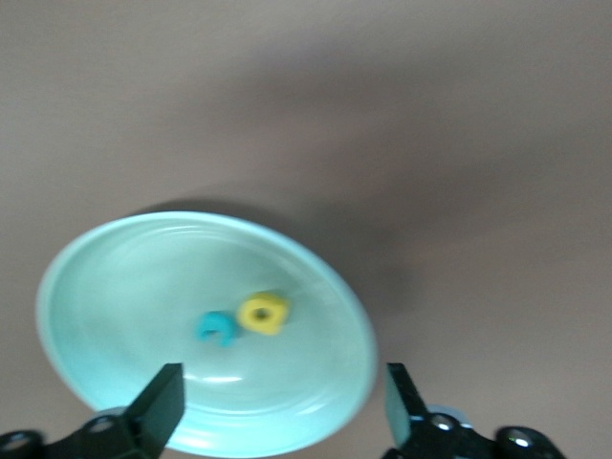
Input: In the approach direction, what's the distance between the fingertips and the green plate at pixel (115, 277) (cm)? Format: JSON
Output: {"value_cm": 6}
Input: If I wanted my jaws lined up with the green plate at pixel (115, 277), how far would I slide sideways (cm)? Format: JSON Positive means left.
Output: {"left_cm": 11}
